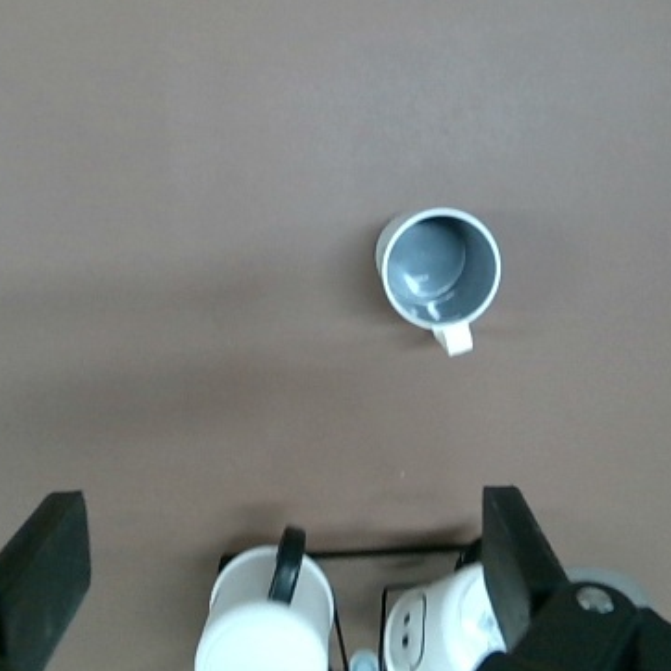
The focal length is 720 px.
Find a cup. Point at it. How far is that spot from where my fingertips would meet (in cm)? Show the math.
Where the fingertips would meet: at (285, 505), depth: about 16.4 cm
Cup: at (267, 629), depth: about 45.4 cm
Ahead = object depth - fingertip depth = 45.4 - 16.4 = 29.0 cm
Right of the fingertips: about -3.1 cm
Down from the fingertips: about 18.6 cm
Total distance = sqrt(ahead^2 + right^2 + down^2) = sqrt(29.0^2 + (-3.1)^2 + 18.6^2) = 34.6 cm
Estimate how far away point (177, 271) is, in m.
0.586
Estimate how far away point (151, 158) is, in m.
0.576
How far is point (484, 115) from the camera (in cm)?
57.6
